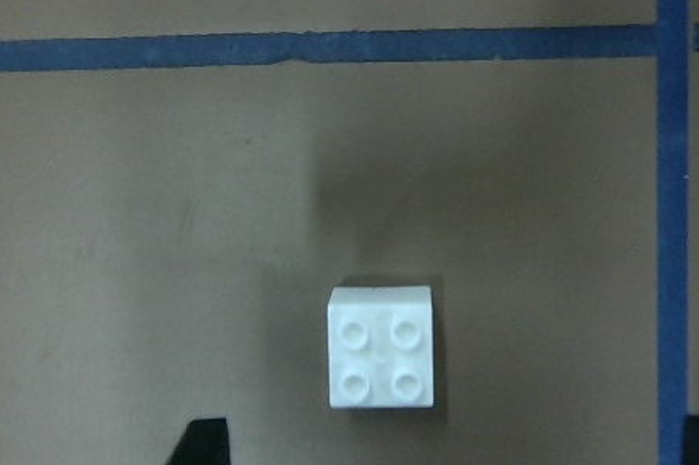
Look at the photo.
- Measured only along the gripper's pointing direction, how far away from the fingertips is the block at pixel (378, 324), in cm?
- 6.2 cm
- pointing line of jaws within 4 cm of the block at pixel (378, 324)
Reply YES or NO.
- YES
